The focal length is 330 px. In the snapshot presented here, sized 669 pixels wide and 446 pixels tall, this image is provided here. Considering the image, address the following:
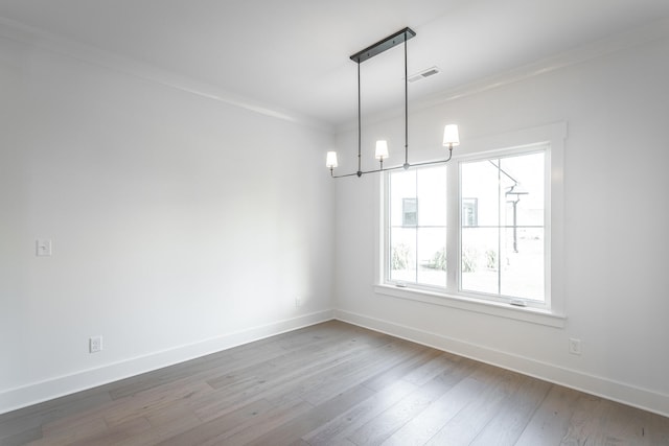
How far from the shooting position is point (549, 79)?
113 inches

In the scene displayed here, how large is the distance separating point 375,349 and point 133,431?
7.49 ft

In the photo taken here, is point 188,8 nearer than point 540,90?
Yes

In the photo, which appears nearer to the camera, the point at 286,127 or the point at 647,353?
the point at 647,353

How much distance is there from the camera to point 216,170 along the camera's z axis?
138 inches

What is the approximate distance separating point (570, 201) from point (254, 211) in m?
3.14

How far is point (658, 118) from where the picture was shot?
2389 millimetres

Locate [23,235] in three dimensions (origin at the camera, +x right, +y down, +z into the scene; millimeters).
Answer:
(-2341, 94, 2447)

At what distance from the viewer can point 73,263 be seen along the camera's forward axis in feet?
8.68

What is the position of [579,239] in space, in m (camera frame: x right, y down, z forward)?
(2.05, 0.14, 2.72)

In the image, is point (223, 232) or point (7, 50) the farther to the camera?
point (223, 232)

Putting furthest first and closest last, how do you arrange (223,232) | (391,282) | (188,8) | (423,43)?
(391,282), (223,232), (423,43), (188,8)

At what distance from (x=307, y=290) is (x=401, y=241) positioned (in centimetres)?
143

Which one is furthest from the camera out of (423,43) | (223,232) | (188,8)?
(223,232)

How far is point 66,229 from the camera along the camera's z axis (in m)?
2.62

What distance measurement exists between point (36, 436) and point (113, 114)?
2.44 m

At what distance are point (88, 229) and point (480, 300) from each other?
144 inches

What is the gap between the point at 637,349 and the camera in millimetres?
2451

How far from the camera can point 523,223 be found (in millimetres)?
3123

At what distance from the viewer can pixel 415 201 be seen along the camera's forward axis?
400 cm

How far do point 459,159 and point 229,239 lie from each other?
2669 millimetres

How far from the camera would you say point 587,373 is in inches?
104

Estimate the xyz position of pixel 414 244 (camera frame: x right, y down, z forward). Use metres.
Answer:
(0.98, 0.27, 4.00)
